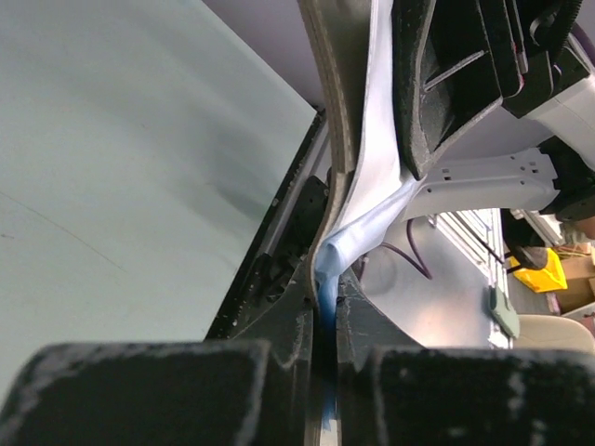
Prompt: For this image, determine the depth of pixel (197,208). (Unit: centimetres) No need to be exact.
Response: That's 46 cm.

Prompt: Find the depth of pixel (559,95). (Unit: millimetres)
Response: It's about 281 mm away.

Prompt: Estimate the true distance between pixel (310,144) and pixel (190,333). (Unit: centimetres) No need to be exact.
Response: Roughly 36 cm.

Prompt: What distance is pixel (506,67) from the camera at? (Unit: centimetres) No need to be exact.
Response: Approximately 17 cm.

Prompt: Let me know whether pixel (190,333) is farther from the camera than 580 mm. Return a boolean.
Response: False

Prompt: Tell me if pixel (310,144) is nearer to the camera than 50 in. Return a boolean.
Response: True

